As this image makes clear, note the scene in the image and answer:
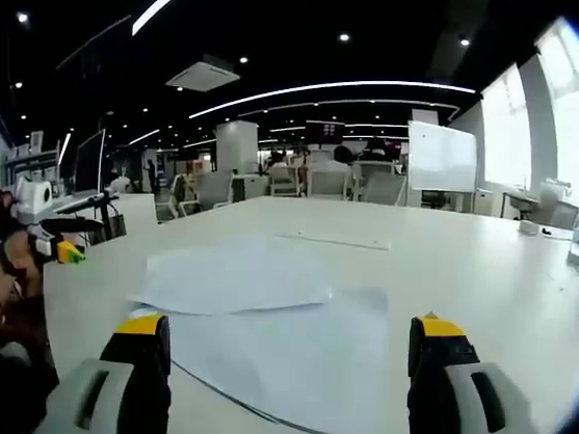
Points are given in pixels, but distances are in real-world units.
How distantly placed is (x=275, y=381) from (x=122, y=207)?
6.980ft

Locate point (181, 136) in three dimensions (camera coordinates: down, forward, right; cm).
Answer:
(-205.4, 479.7, -272.8)

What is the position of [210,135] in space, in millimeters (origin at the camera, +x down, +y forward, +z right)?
(-2130, 5156, -2047)

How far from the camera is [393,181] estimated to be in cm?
114.3

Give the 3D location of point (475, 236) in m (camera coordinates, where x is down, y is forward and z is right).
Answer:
(0.056, 0.503, 0.587)

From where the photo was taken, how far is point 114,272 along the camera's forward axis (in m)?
0.34

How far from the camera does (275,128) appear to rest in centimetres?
538.7

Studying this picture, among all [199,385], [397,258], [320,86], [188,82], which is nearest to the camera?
[199,385]

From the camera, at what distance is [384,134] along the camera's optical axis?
16.797 feet

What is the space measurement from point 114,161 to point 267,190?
15.670ft

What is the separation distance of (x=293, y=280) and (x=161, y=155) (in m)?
5.64

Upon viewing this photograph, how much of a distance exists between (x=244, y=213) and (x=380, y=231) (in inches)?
20.31

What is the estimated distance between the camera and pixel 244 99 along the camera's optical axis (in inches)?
171.68

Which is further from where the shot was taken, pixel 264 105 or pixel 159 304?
pixel 264 105

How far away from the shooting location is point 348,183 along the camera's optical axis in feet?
7.99

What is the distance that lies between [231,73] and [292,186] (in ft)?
7.25

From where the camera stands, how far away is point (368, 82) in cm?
339.6

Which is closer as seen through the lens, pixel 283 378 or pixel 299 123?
pixel 283 378

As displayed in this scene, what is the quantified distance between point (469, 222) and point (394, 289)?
0.65m

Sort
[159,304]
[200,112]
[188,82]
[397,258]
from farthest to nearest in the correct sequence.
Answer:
[200,112]
[188,82]
[397,258]
[159,304]

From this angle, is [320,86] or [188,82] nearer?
[188,82]

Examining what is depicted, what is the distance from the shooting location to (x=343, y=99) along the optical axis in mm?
4715

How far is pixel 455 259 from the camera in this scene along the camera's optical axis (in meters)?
0.38
